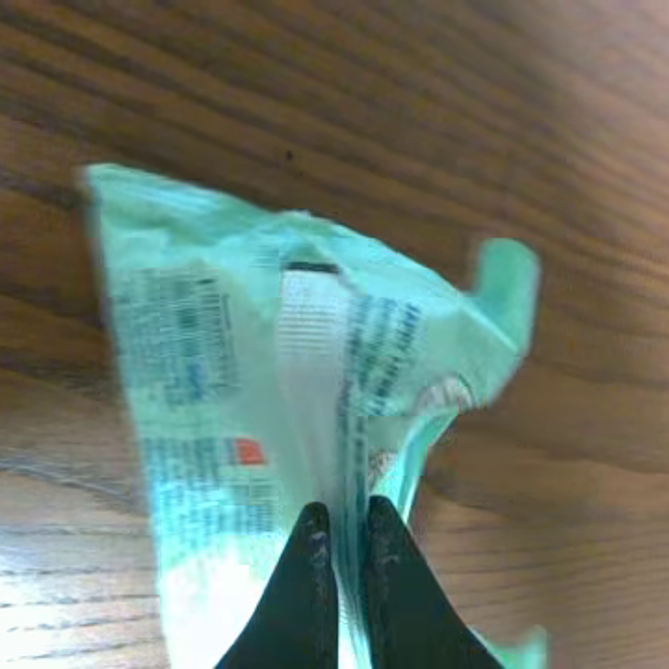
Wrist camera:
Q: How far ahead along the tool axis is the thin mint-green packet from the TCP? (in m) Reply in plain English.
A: About 0.043m along the axis.
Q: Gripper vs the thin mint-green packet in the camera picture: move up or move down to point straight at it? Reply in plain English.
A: Go up to aim at the thin mint-green packet.
